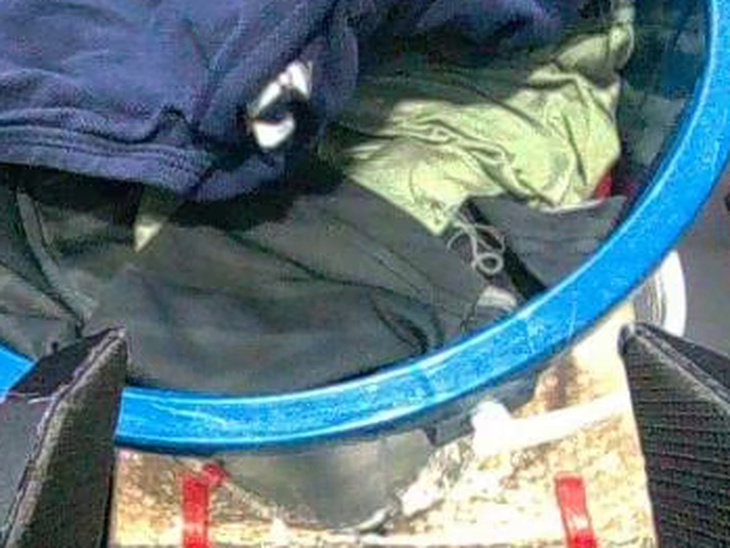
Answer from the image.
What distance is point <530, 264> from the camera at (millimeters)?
300 millimeters.

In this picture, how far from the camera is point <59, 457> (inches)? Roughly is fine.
3 inches.

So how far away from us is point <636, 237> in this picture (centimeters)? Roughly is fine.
24 centimeters.

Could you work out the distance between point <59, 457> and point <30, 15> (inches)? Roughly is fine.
9 inches.

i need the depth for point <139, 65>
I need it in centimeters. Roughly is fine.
26 centimeters.

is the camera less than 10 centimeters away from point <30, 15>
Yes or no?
No.

